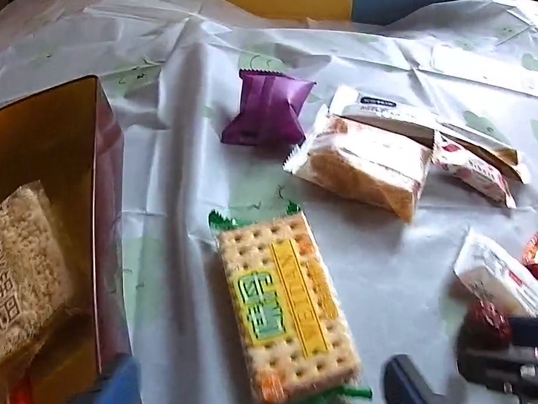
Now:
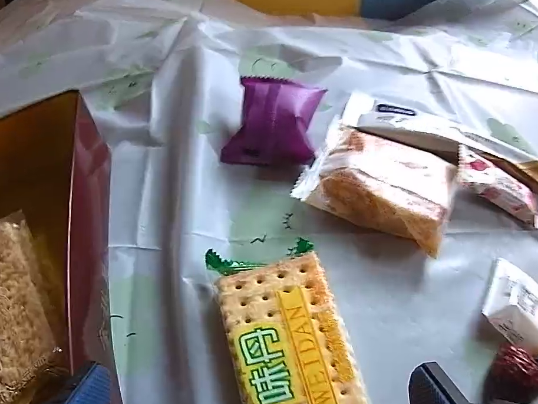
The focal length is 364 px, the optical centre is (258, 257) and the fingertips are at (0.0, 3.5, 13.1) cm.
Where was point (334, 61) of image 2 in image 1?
[324, 59]
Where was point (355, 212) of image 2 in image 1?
[339, 184]
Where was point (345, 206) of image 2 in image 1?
[330, 178]
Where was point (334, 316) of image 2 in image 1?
[320, 264]
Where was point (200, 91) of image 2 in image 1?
[203, 81]
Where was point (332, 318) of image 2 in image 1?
[318, 265]
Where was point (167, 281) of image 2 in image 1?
[173, 242]
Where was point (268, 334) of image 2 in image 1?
[263, 277]
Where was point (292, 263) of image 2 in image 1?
[283, 221]
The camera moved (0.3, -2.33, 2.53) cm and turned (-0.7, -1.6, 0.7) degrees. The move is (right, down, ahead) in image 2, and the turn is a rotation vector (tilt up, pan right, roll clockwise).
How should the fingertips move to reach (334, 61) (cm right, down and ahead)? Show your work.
Same point in image 1: (324, 59)
Lens distortion: too large to triangulate
Depth ≈ 25.9 cm
Right of the camera ≈ 6.1 cm
Down from the camera ≈ -15.9 cm
From the fingertips = (right, down, depth) - fingertips = (6.1, -15.9, 25.9) - (0.0, 3.5, 13.1) = (6.1, -19.4, 12.8) cm
Would the fingertips close on that exact spot? no
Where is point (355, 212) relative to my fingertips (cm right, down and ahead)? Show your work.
Same point in image 1: (339, 184)
Lens distortion: small
With the camera's turn undone = (339, 184) rotated by (0.7, 1.6, -0.7) degrees = (349, 178)
Disparity in y = 178 - 212 = -34 px
Pixels from centre = 178 - 257 = -79 px
Depth = (focal length · move down - pixels from centre · move ahead) / disparity = (364 · (-2.33) - (-79) · 2.53) / (-34) = (-848.12 - (-199.87)) / (-34) = -648.25 / (-34) = 19.1 cm
Right of the camera = (x - centre x) · depth / focal length = (355 - 258) · 19.1 / 364 = 5.1 cm
Down from the camera = (y - centre y) · depth / focal length = (212 - 257) · 19.1 / 364 = -2.4 cm
From the fingertips = (right, down, depth) - fingertips = (5.1, -2.4, 19.1) - (0.0, 3.5, 13.1) = (5.1, -5.9, 6.0) cm
Would the fingertips close on that exact spot? no
